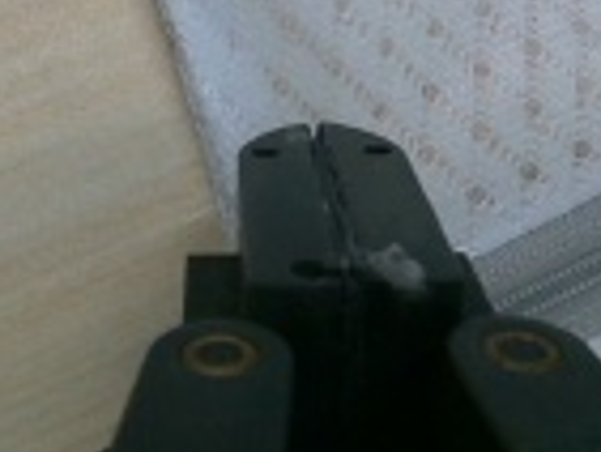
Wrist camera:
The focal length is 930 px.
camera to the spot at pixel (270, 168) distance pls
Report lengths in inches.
3.7 in

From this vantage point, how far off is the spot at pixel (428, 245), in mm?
83 mm

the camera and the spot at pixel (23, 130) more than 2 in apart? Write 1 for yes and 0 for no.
1

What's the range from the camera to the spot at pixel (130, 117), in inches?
4.9 in

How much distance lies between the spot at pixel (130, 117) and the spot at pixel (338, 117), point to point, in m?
0.031 m

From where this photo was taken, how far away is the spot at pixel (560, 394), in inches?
2.7 in

